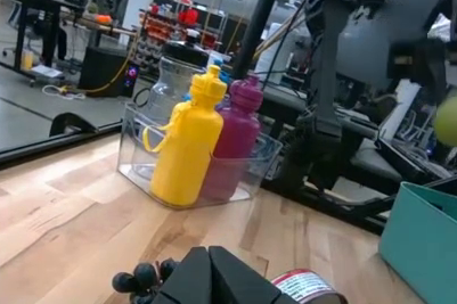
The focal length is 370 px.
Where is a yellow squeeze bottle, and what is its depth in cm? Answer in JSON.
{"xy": [186, 147], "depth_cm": 49.5}
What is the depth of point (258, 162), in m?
0.606
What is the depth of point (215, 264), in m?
0.092
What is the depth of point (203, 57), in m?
0.537
